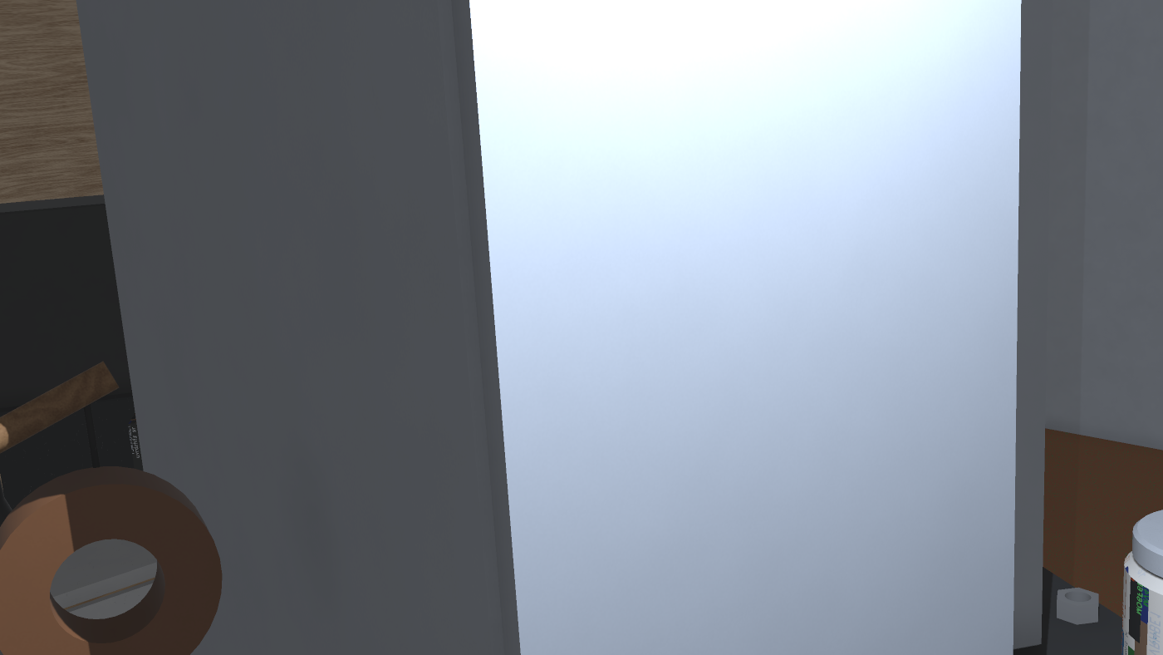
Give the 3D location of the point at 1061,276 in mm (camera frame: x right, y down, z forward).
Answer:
(1288, -137, 3508)

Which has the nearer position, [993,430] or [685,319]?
[685,319]

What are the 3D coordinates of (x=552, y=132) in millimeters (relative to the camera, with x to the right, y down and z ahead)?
(-7, -45, 300)

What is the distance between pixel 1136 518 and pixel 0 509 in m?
2.79

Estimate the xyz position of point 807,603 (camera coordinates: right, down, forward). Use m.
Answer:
(0.064, 0.078, 0.370)

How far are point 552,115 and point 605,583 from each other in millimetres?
118

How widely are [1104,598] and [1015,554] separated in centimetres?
196.6

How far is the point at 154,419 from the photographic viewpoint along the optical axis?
1.890 feet

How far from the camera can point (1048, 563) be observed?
2.76m

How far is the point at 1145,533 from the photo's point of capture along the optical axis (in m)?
0.65

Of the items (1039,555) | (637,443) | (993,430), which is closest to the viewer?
(637,443)

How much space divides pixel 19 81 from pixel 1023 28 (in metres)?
2.97

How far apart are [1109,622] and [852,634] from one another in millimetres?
555

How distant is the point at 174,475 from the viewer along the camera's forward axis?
1.852 ft

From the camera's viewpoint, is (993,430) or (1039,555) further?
(1039,555)

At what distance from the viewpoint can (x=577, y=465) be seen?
1.045 feet

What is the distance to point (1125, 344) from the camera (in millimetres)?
3416

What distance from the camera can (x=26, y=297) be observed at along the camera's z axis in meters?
2.70

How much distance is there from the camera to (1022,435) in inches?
31.28

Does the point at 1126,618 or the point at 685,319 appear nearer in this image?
the point at 685,319

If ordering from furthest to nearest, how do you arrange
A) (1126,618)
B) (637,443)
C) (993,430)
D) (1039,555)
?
(1039,555), (1126,618), (993,430), (637,443)

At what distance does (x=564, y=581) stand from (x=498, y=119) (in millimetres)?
114

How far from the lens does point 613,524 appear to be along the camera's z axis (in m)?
0.33
